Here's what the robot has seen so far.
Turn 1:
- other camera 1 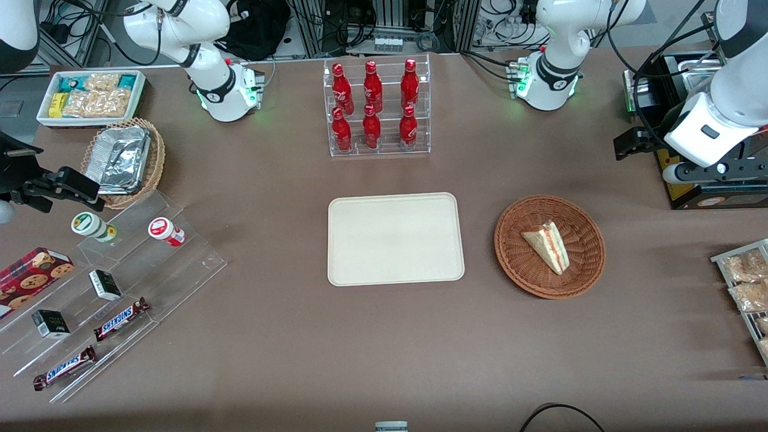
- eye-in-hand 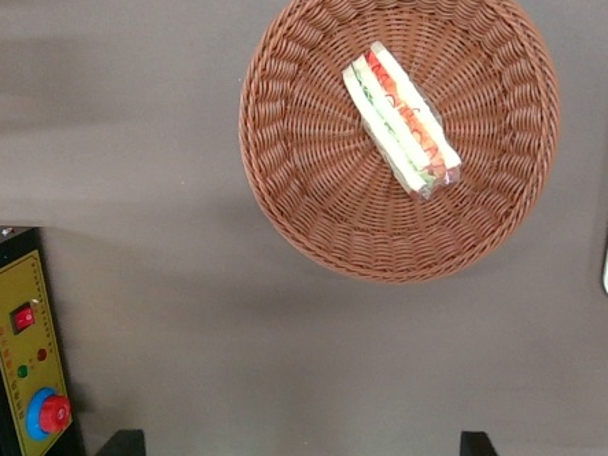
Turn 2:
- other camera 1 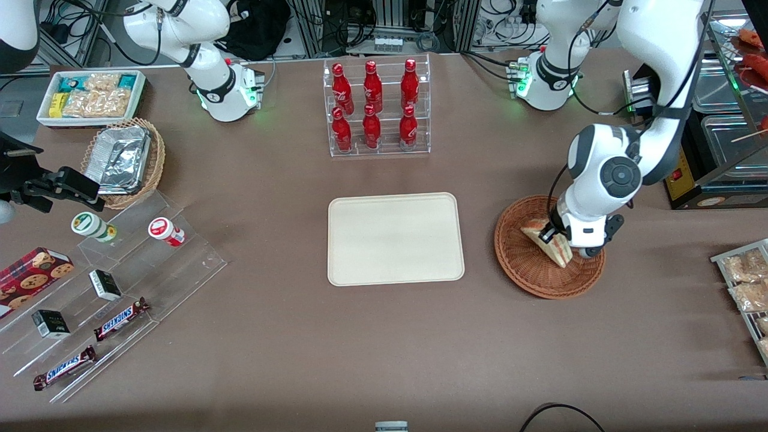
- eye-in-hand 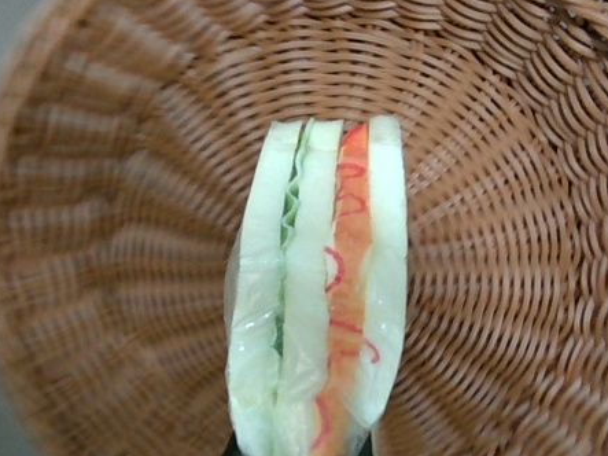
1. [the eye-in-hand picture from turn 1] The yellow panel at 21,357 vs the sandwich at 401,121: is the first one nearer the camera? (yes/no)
No.
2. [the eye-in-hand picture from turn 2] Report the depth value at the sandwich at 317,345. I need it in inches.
5.5 inches.
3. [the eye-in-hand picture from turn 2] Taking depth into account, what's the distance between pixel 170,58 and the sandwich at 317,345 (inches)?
6.0 inches.
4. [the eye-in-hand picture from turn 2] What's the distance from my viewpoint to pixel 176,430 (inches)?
10.3 inches.
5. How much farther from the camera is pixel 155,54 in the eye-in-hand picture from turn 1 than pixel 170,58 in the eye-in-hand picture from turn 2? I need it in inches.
12.6 inches.
